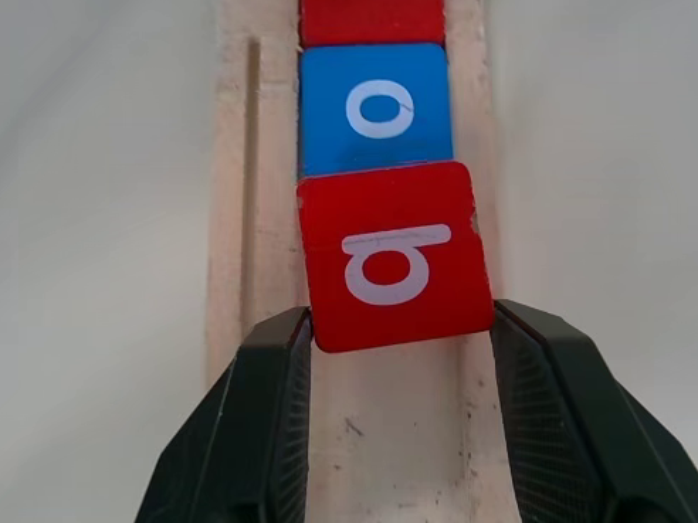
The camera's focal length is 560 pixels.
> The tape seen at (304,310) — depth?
No tape visible
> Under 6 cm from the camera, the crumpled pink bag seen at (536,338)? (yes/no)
Not found
